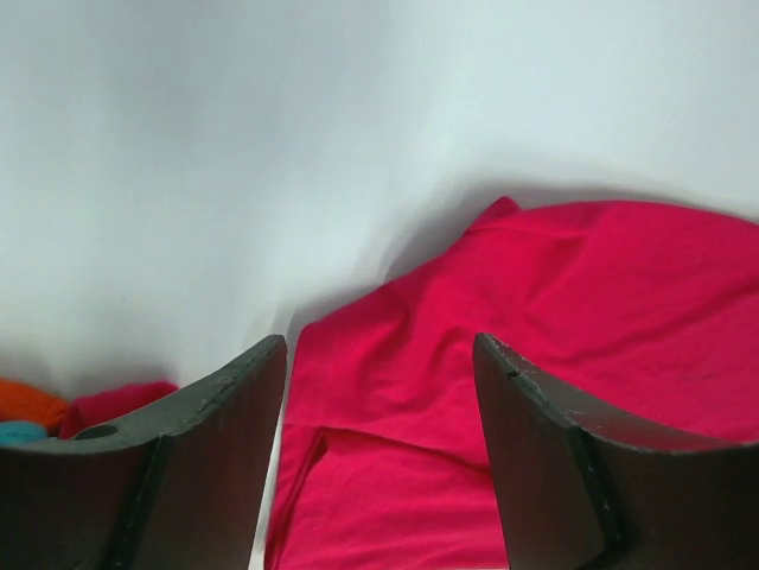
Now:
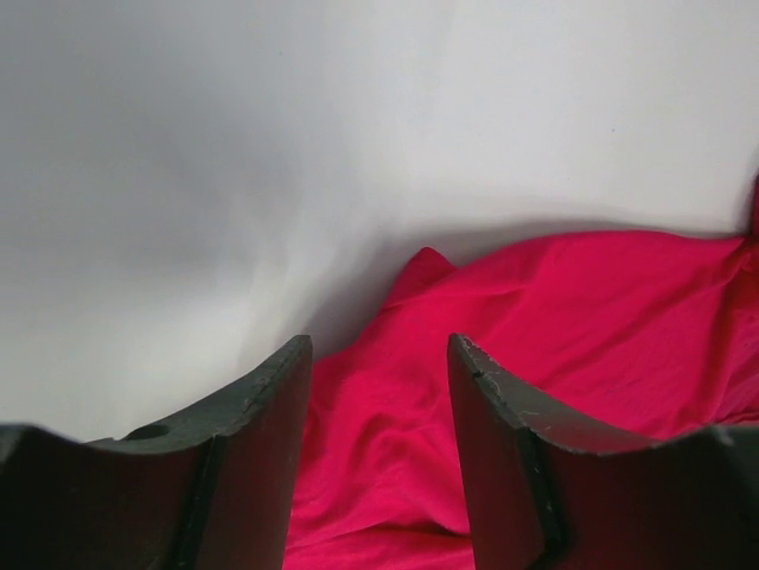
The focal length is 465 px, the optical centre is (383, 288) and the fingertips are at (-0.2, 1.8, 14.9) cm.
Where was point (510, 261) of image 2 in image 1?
[574, 218]
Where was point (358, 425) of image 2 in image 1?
[439, 331]
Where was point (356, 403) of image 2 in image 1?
[438, 308]
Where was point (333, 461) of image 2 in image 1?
[416, 354]
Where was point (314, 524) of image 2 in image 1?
[396, 408]
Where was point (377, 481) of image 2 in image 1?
[452, 389]
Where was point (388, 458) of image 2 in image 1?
[461, 371]
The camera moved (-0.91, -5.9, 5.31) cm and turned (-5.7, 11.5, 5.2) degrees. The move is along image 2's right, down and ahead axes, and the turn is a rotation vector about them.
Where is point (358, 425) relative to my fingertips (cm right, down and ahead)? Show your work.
Match in image 1: (439, 331)
Lens distortion: small
With the camera's turn undone = (439, 331) rotated by (5.7, -11.5, -5.2) degrees = (347, 283)
Parallax in y = 283 − 425 = -142 px
Pixels from centre = 283 − 288 = -5 px
Depth = (focal length × move down − pixels from centre × move ahead) ÷ parallax = (465 × (-5.9) − (-5) × 5.31) ÷ (-142) = (-2743.5 − (-26.55)) ÷ (-142) = -2716.95 ÷ (-142) = 19.1 cm
Right of the camera = (x − centre x) × depth ÷ focal length = (358 − 383) × 19.1 ÷ 465 = -1.0 cm
Down from the camera = (y − centre y) × depth ÷ focal length = (425 − 288) × 19.1 ÷ 465 = 5.6 cm
From the fingertips = (right, down, depth) − fingertips = (-1.0, 5.6, 19.1) − (-0.2, 1.8, 14.9) = (-0.8, 3.8, 4.2) cm
Would the fingertips close on that exact spot? no
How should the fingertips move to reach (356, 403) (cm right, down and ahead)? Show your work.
Match in image 1: (438, 308)
Lens distortion: small
With the camera's turn undone = (438, 308) rotated by (5.7, -11.5, -5.2) degrees = (344, 261)
Parallax in y = 261 − 403 = -142 px
Pixels from centre = 261 − 288 = -27 px
Depth = (focal length × move down − pixels from centre × move ahead) ÷ parallax = (465 × (-5.9) − (-27) × 5.31) ÷ (-142) = (-2743.5 − (-143.37)) ÷ (-142) = -2600.13 ÷ (-142) = 18.3 cm
Right of the camera = (x − centre x) × depth ÷ focal length = (356 − 383) × 18.3 ÷ 465 = -1.1 cm
Down from the camera = (y − centre y) × depth ÷ focal length = (403 − 288) × 18.3 ÷ 465 = 4.5 cm
From the fingertips = (right, down, depth) − fingertips = (-1.1, 4.5, 18.3) − (-0.2, 1.8, 14.9) = (-0.9, 2.7, 3.4) cm
Would the fingertips close on that exact spot? no
